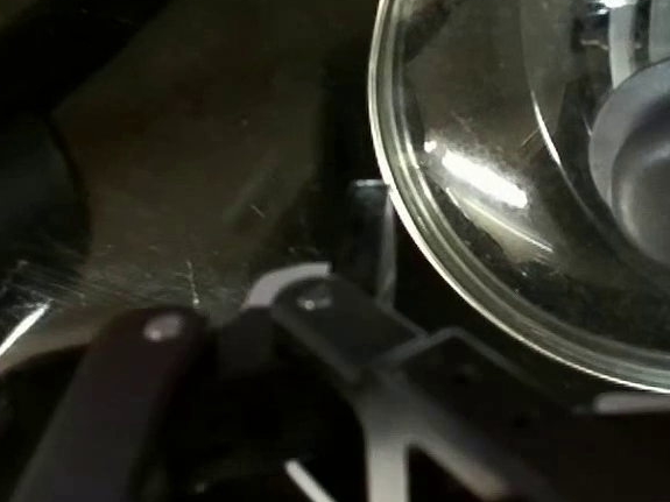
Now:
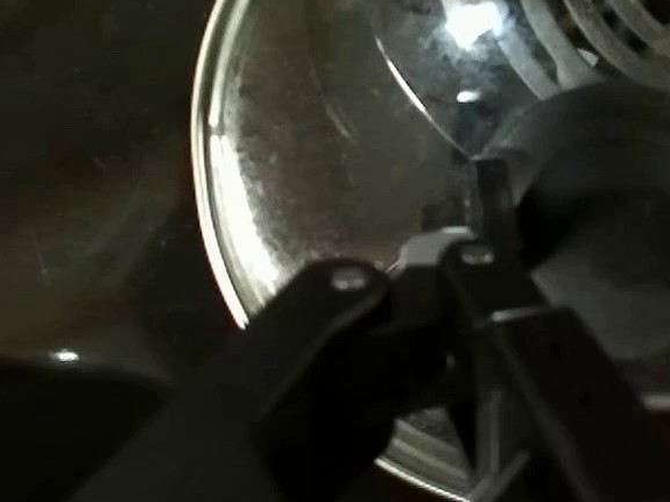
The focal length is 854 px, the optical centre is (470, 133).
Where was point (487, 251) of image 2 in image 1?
on the gripper
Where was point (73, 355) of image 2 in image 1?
hidden
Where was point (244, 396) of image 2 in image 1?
on the gripper
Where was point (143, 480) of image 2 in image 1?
on the gripper
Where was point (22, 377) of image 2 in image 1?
hidden
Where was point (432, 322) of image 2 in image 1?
on the gripper
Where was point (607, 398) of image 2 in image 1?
on the gripper
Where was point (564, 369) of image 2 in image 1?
on the gripper
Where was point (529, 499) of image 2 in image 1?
on the gripper
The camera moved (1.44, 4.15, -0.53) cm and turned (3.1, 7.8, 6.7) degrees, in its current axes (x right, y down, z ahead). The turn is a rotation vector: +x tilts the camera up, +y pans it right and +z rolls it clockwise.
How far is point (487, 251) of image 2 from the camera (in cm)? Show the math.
In image 1: it moves with the camera, so can't triangulate
Depth by eye: about 12.7 cm
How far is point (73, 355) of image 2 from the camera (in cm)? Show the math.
In image 1: hidden, so can't triangulate
Depth by eye: about 31.7 cm
